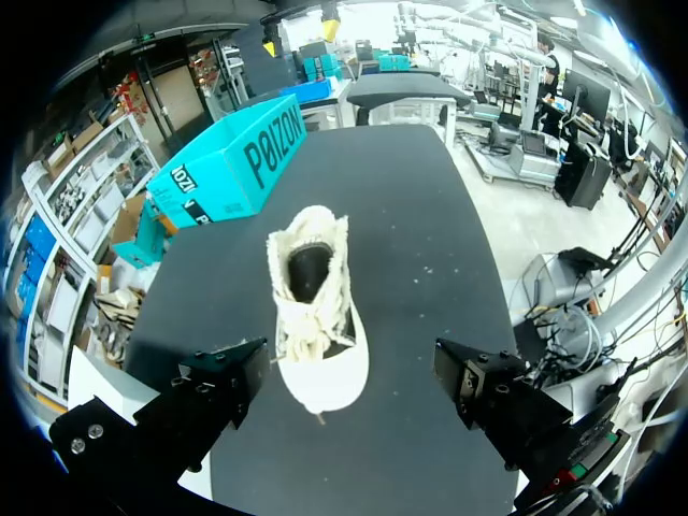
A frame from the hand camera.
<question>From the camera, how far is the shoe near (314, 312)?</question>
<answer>Its depth is about 19.0 cm.</answer>
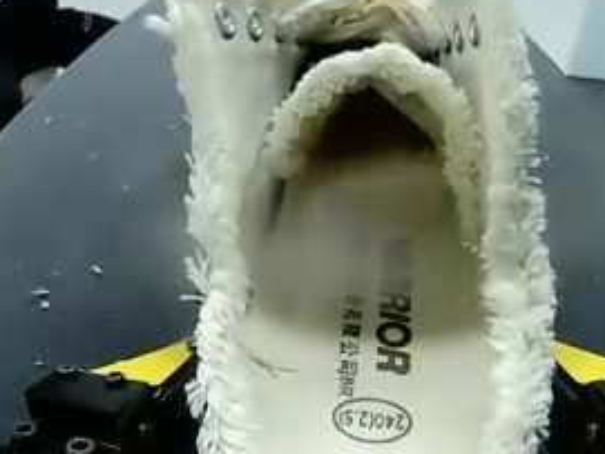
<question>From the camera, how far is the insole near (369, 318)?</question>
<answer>Its depth is about 11.6 cm.</answer>
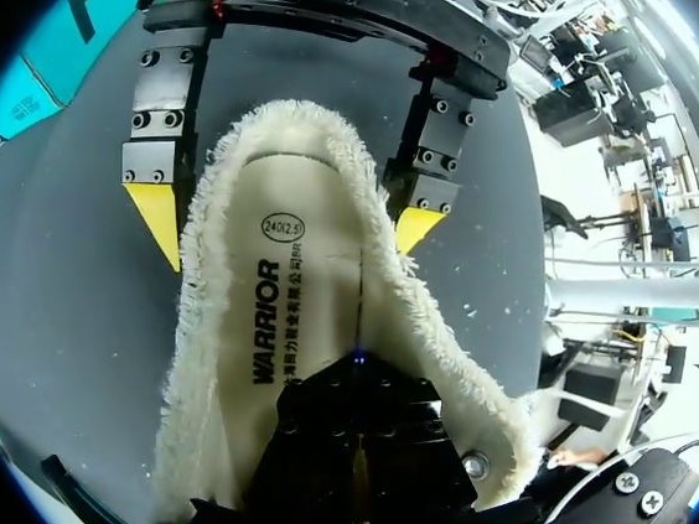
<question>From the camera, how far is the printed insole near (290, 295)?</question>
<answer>Its depth is about 9.7 cm.</answer>
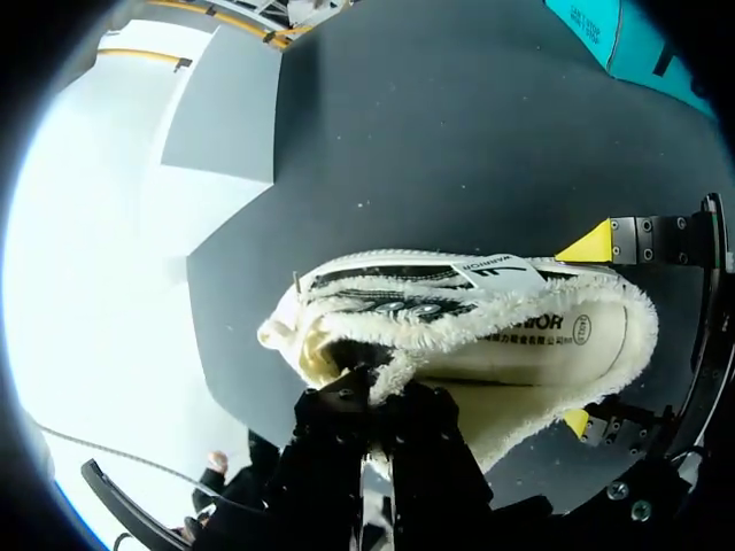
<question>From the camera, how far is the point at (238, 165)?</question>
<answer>Its depth is about 20.9 cm.</answer>
